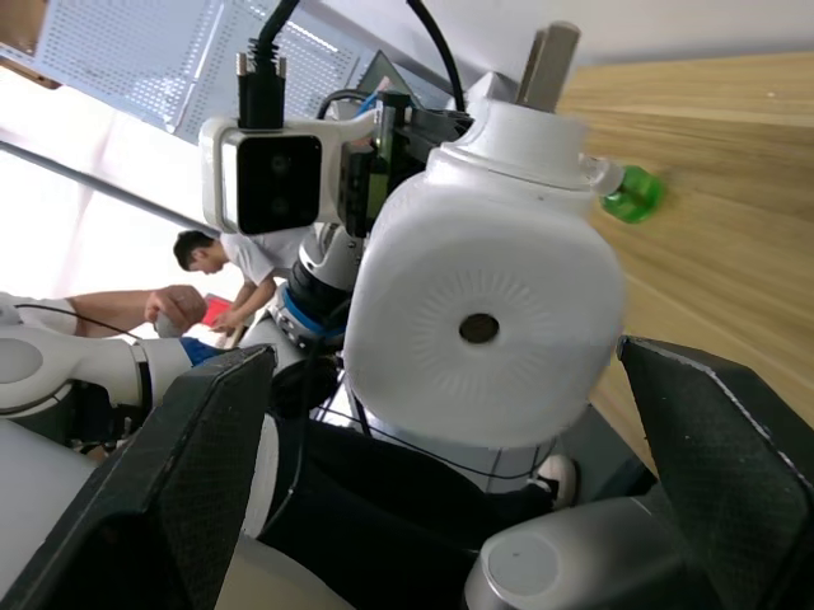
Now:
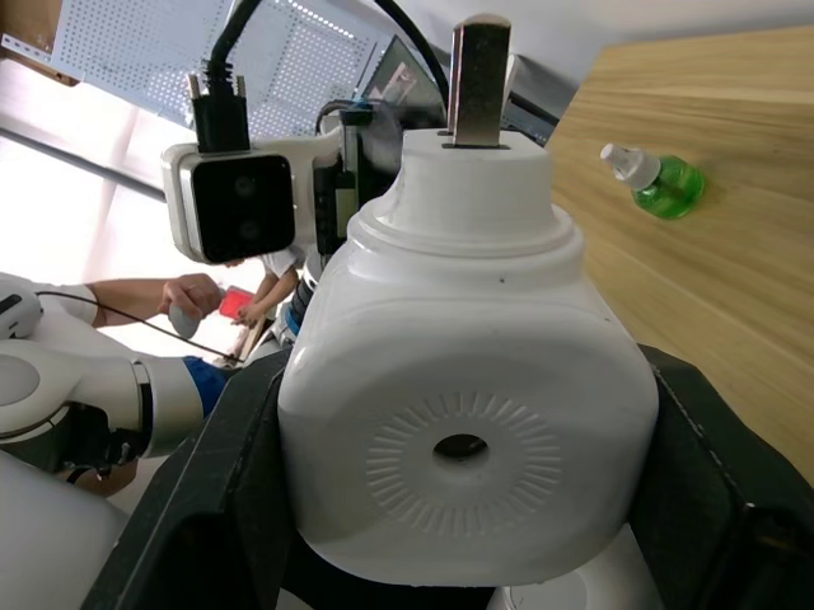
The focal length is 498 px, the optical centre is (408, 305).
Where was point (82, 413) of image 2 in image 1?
[84, 392]
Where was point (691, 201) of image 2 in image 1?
[650, 206]
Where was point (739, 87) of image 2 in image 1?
[692, 106]
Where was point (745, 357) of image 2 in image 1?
[695, 341]
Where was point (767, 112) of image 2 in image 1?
[715, 129]
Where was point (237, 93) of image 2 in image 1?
moved
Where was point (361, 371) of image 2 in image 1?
moved
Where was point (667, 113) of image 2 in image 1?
[630, 128]
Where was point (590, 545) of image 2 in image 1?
[553, 417]
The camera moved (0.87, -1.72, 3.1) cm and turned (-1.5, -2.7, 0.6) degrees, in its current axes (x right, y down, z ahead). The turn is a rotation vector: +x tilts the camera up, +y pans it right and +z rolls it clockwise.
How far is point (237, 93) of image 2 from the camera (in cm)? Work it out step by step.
Match in image 1: it moved, so can't triangulate
Depth by eye ~ 18.9 cm
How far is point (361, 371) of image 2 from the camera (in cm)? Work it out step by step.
Match in image 1: it moved, so can't triangulate
Depth by eye ~ 6.7 cm
